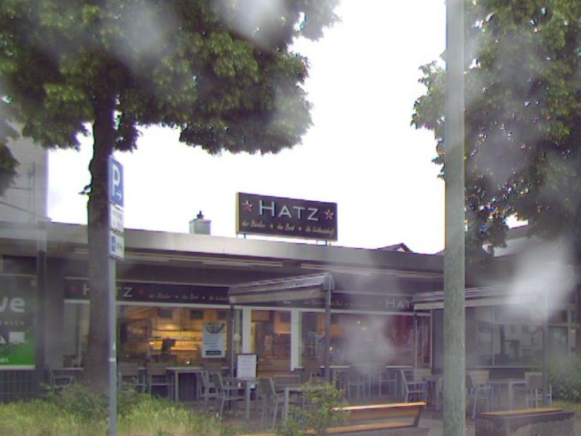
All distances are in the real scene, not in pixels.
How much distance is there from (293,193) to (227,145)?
403cm

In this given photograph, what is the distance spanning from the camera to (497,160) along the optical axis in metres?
18.6

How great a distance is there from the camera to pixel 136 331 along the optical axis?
25.7m

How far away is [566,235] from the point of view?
61.4 ft

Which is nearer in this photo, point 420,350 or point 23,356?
point 23,356

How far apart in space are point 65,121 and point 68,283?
847 centimetres

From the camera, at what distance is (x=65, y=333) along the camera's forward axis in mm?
21052

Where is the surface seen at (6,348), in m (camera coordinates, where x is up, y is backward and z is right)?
(-2.91, -19.11, -6.41)

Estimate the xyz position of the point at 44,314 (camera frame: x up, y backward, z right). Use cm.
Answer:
(-221, -1935, -563)

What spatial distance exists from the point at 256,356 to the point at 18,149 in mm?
9729

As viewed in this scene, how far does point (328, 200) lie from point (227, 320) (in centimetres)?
526

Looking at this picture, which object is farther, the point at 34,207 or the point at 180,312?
the point at 180,312

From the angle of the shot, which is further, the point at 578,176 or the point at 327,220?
the point at 327,220

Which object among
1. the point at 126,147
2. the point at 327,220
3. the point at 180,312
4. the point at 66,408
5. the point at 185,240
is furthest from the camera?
the point at 180,312

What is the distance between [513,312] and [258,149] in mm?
17319

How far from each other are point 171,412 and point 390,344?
1340 cm

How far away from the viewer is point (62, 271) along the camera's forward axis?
65.0ft

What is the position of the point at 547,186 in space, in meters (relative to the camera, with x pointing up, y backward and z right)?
(0.77, -19.01, 6.24)

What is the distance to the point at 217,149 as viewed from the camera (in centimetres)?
1737

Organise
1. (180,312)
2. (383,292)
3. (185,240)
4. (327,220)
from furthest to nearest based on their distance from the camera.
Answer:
(180,312)
(383,292)
(327,220)
(185,240)

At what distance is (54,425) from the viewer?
12.3 meters

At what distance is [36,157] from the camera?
19.5m

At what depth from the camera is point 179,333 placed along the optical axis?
1035 inches
